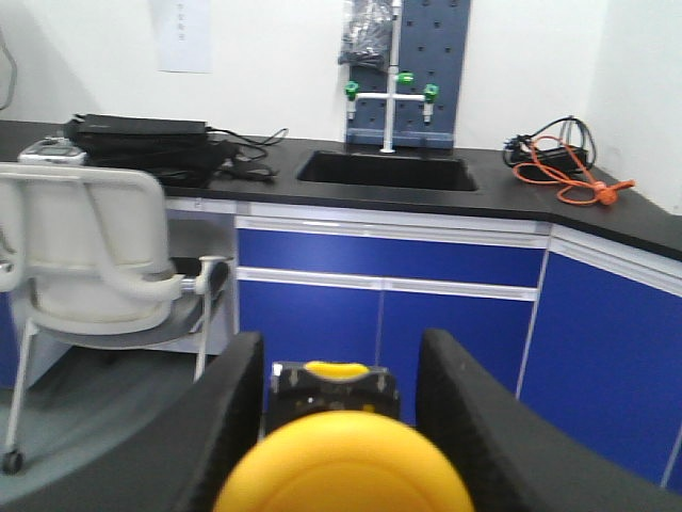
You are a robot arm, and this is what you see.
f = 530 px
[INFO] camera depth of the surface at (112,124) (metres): 1.349
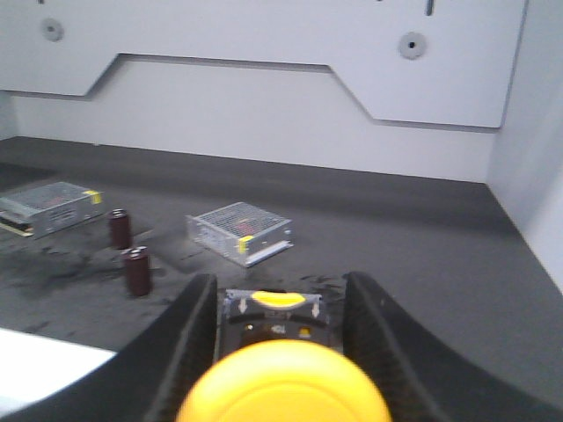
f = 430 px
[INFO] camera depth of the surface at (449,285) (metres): 0.572
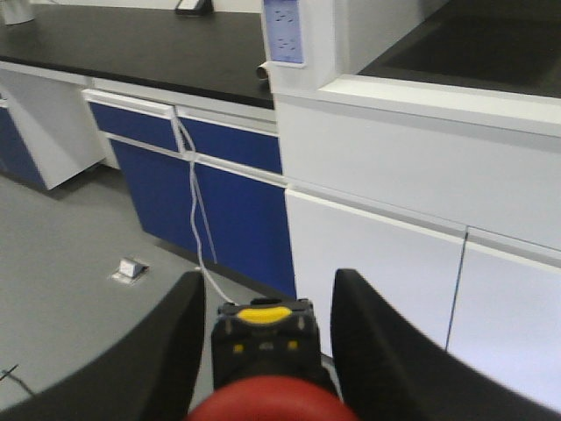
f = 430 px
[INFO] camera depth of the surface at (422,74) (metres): 0.784
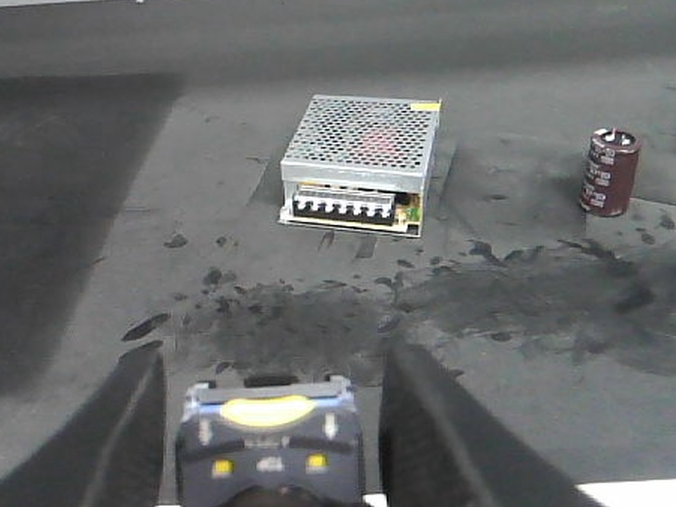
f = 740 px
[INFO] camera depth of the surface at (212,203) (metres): 0.538
